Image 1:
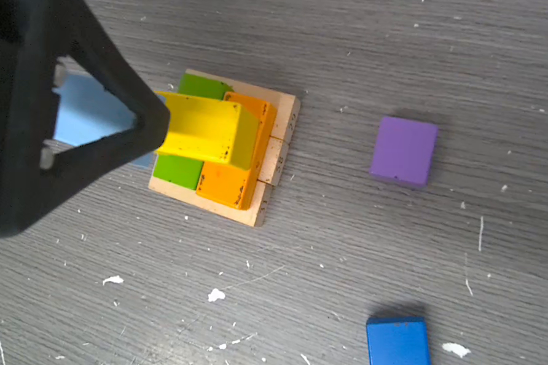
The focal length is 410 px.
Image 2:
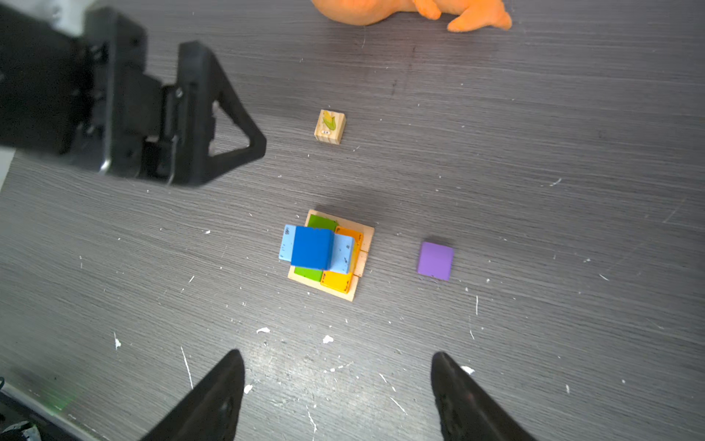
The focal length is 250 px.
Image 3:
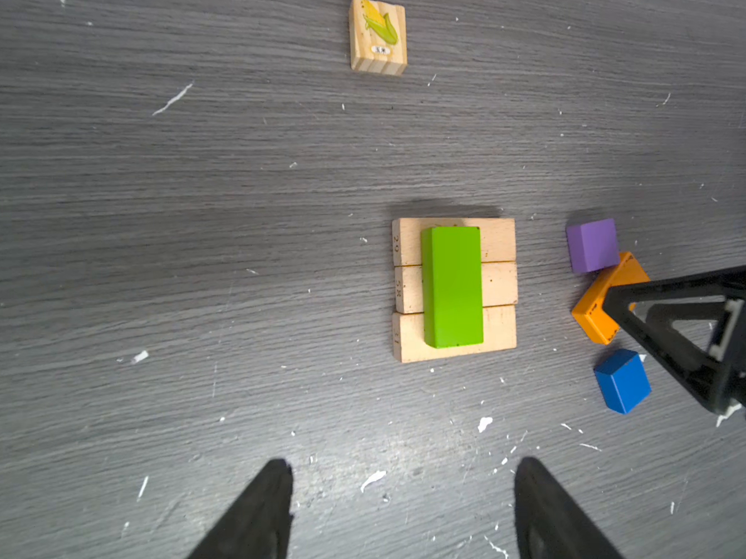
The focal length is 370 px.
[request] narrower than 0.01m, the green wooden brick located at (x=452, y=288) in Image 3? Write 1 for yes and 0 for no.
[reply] 0
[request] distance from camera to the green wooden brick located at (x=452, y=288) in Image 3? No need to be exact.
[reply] 0.20m
